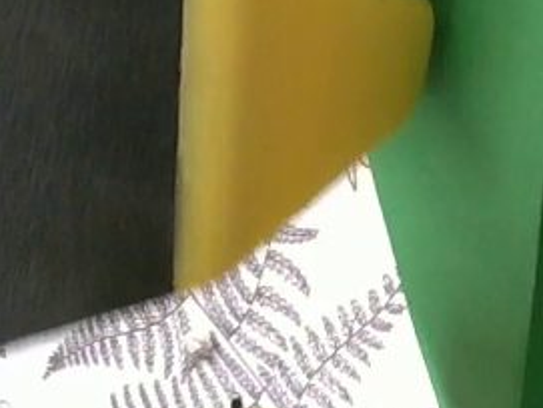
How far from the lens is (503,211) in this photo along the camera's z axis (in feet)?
0.369

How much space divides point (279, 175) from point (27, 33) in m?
0.028

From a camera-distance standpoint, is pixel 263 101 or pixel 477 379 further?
pixel 477 379

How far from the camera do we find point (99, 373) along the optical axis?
183 millimetres

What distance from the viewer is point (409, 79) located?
91mm

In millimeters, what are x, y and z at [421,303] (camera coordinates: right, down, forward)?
(24, 16, 129)

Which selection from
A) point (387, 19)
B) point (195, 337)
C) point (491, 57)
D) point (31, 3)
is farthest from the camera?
point (195, 337)

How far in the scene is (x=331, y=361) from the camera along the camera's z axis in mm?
143

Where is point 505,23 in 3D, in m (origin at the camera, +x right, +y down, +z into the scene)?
(0.031, -0.024, 0.104)

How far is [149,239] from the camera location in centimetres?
7.4

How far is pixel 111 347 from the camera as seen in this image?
0.180 m

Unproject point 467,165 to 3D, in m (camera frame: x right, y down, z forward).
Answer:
(0.028, -0.006, 0.115)

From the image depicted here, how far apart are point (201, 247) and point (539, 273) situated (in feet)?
0.202

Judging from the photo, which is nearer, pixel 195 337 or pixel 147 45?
pixel 147 45

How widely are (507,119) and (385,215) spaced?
31 millimetres

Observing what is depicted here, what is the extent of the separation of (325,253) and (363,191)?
0.045ft

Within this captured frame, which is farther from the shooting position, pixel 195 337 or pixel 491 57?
pixel 195 337

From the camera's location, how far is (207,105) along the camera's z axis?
0.066 metres

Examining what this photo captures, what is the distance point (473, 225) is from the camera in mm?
117

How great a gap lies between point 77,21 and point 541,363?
8.6 centimetres

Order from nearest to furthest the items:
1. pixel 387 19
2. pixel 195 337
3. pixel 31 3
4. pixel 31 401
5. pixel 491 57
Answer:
pixel 31 3 < pixel 387 19 < pixel 491 57 < pixel 195 337 < pixel 31 401

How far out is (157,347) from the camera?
170 mm

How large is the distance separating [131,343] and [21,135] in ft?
0.380
